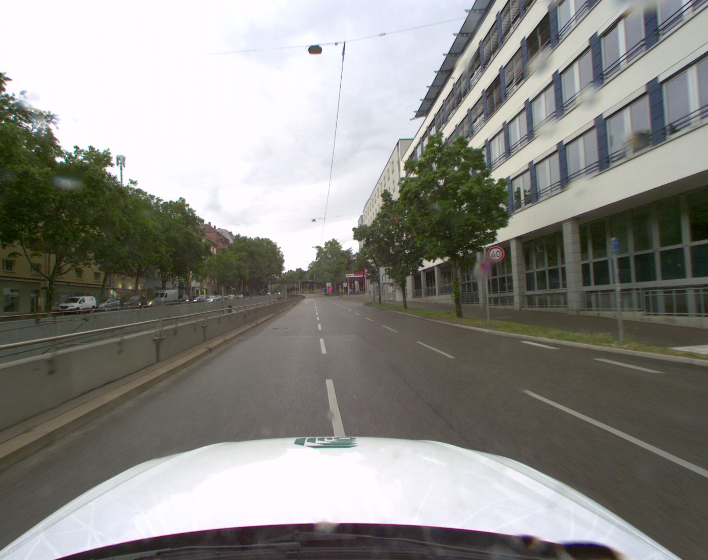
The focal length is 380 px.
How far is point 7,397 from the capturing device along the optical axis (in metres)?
3.74

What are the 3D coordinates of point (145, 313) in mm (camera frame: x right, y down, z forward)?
(-15540, 2438, 26577)

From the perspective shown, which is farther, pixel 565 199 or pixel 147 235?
pixel 147 235

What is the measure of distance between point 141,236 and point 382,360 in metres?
48.7

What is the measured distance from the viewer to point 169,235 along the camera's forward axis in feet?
189

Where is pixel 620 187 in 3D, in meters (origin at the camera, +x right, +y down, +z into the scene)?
(10.61, -3.66, 16.44)

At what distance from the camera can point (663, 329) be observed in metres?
13.5

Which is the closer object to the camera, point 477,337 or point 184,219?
point 477,337

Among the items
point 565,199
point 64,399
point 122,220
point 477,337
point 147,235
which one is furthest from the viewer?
point 147,235

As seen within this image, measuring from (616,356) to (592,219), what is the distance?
13641 millimetres

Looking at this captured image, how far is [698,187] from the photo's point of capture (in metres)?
15.4

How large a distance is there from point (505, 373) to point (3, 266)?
51.5 metres

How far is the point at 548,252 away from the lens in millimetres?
24520

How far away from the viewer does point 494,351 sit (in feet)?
32.5

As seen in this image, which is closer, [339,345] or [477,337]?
[339,345]

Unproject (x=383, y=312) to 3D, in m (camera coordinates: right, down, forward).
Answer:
(2.18, 2.53, 29.87)

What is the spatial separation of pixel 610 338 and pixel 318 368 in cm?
836

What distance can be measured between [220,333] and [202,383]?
690 centimetres

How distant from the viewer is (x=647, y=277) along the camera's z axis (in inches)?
697

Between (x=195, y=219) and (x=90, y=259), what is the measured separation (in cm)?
2383

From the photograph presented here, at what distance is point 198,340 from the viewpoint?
34.4 ft

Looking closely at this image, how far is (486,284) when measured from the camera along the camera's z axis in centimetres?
2899

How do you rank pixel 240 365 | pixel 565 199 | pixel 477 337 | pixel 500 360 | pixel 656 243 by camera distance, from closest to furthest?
pixel 240 365
pixel 500 360
pixel 477 337
pixel 656 243
pixel 565 199
